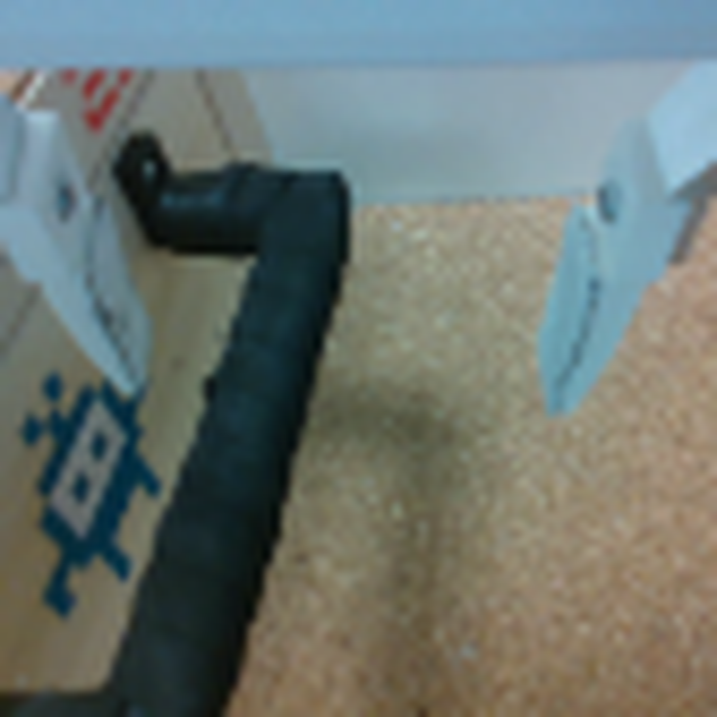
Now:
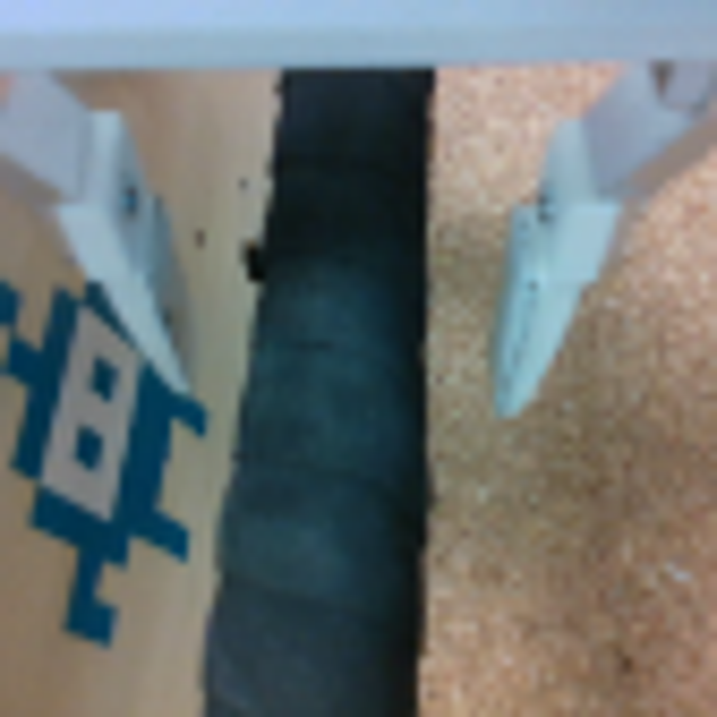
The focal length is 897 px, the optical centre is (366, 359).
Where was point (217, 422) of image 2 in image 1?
[163, 490]
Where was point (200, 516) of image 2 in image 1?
[141, 554]
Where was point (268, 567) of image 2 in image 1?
[179, 549]
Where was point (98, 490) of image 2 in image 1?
[81, 517]
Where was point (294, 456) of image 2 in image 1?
[205, 495]
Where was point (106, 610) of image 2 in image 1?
[70, 596]
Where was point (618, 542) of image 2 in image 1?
[435, 627]
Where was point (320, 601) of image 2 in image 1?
[203, 569]
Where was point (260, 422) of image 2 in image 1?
[191, 475]
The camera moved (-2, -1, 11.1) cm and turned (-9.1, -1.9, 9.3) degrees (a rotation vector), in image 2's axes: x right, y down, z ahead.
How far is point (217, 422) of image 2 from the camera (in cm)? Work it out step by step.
Match in image 1: (163, 490)
Lens distortion: small
With the camera's turn undone = (163, 490) rotated by (9.1, 1.9, -9.3) degrees = (208, 375)
Parallax in y = 375 − 422 = -47 px
Pixels from centre = 375 − 359 = 16 px
Depth = (focal length × move down − pixels from centre × move ahead) ÷ parallax = (897 × (-1) − 16 × 11.1) ÷ (-47) = (-897 − 177.6) ÷ (-47) = -1074.6 ÷ (-47) = 22.9 cm
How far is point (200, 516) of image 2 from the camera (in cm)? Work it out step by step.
Match in image 1: (141, 554)
Lens distortion: small
With the camera's turn undone = (141, 554) rotated by (9.1, 1.9, -9.3) degrees = (199, 438)
Parallax in y = 438 − 516 = -78 px
Pixels from centre = 438 − 359 = 79 px
Depth = (focal length × move down − pixels from centre × move ahead) ÷ parallax = (897 × (-1) − 79 × 11.1) ÷ (-78) = (-897 − 876.9) ÷ (-78) = -1773.9 ÷ (-78) = 22.7 cm
